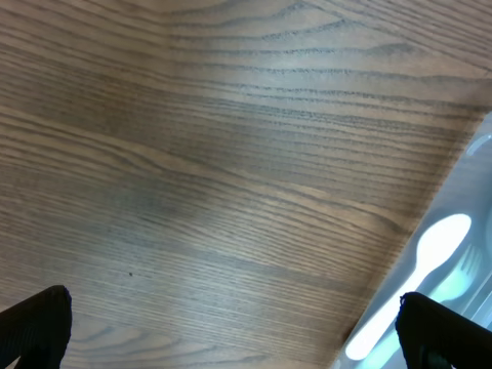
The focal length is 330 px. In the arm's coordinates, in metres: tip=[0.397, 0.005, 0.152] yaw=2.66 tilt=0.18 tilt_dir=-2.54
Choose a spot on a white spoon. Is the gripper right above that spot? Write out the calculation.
White spoon: pixel (442, 239)
Spot straight below the gripper: (217, 168)
Gap right in the image ≈ 0.189 m
Gap up in the image ≈ -0.064 m
Image right, in the arm's axes = (cos(yaw), sin(yaw)) = (cos(2.66), sin(2.66)) = (-0.886, 0.463)
Image up, in the arm's axes = (-sin(yaw), cos(yaw)) = (-0.463, -0.886)
Move = gap right × image right + gap up × image up = 0.189 × (-0.886, 0.463) + (-0.064) × (-0.463, -0.886) = (-0.138, 0.144) m
Goal = tip + move = (0.397, 0.005) + (-0.138, 0.144) = (0.259, 0.149) m
Length of the move = √((-0.138)² + 0.144²) = 0.199 m
Lined up (within 0.02 m)? 0.199 ≥ 0.02, so no
